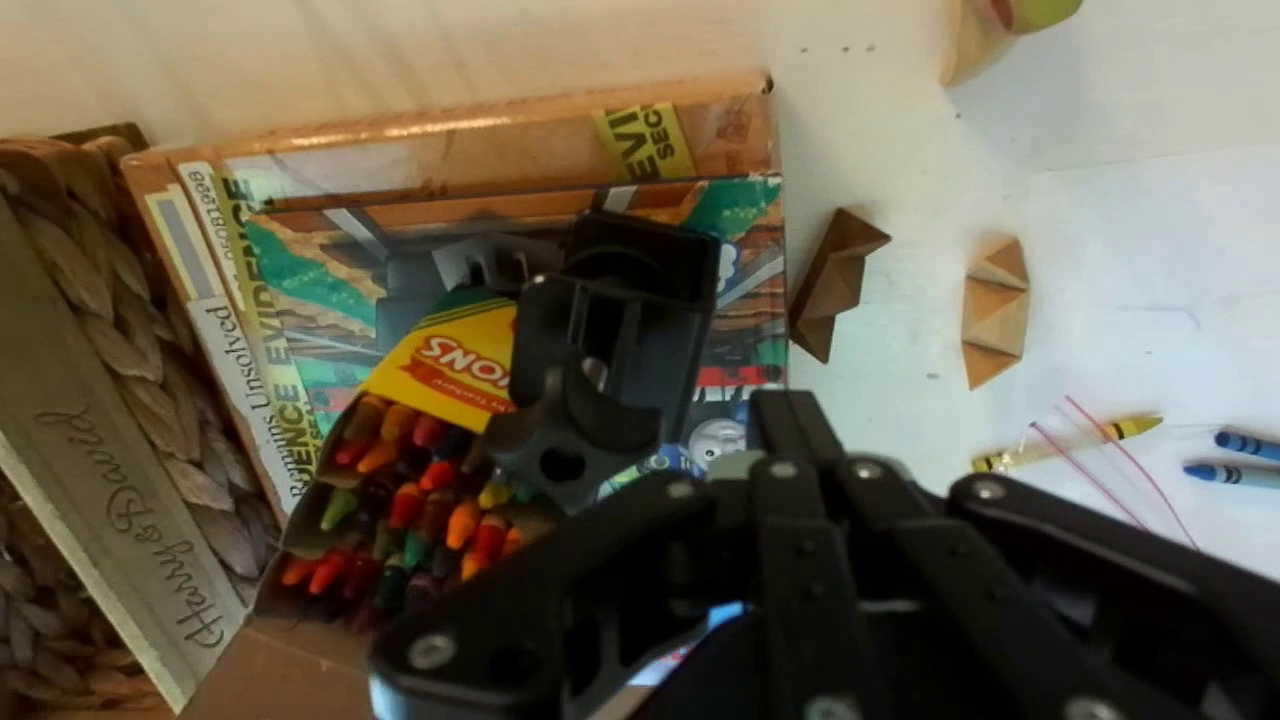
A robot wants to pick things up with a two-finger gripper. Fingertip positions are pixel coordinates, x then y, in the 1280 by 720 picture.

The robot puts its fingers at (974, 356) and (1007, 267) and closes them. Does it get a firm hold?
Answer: No

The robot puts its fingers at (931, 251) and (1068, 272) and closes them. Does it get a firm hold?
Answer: Yes

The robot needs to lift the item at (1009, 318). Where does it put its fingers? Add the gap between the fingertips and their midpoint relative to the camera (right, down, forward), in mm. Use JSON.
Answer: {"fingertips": [[938, 315], [1042, 311]], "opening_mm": 43, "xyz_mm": [151, -22, 322]}

